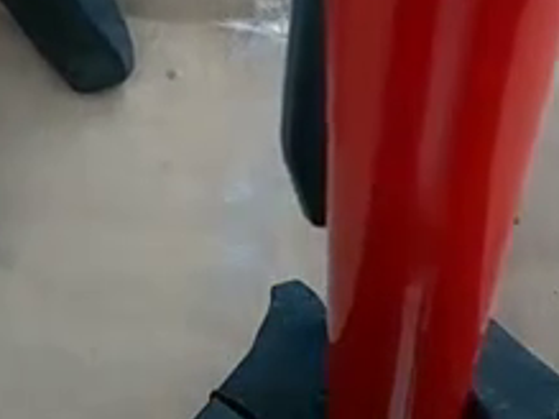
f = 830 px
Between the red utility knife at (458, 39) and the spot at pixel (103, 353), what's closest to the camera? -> The red utility knife at (458, 39)
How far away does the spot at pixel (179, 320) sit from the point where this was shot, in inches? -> 5.8 inches
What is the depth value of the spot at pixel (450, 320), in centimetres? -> 6.4 centimetres
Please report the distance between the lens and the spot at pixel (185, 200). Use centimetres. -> 15.6 centimetres
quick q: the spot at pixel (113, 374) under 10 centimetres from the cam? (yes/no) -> No
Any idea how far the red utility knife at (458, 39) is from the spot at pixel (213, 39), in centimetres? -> 12.2 centimetres
